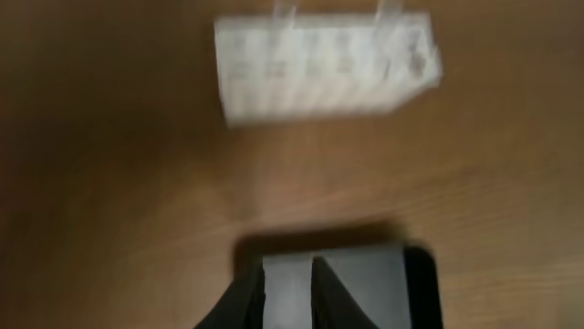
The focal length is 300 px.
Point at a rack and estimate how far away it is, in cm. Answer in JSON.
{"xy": [325, 68], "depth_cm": 23.4}
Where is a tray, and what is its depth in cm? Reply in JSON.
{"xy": [366, 273], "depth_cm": 30.4}
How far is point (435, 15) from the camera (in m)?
0.354
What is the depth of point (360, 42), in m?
0.238
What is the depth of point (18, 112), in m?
0.279
